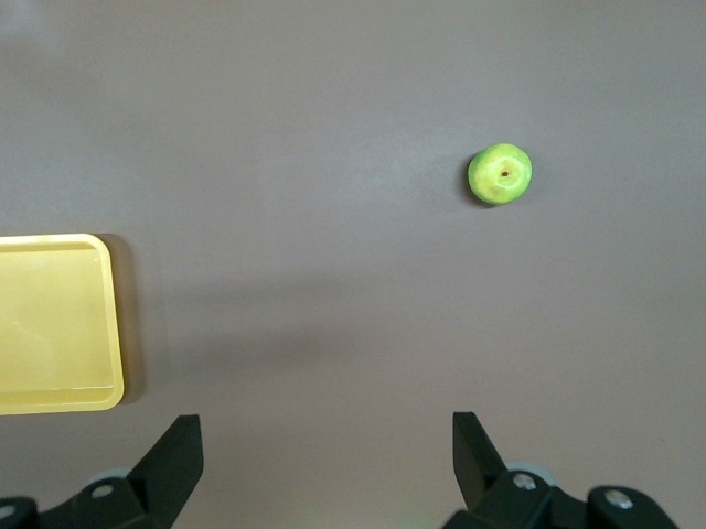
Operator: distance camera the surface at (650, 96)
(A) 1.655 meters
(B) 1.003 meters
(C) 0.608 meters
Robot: (C) 0.608 meters
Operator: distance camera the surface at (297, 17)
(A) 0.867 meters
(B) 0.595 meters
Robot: (B) 0.595 meters
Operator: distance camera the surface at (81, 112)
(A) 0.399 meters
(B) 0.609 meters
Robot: (B) 0.609 meters
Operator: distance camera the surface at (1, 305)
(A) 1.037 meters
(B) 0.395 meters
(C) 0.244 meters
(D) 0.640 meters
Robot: (D) 0.640 meters
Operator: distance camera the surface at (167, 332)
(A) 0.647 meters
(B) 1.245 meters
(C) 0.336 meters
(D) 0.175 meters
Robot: (A) 0.647 meters
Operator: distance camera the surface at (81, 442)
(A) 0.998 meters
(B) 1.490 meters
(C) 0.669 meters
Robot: (C) 0.669 meters
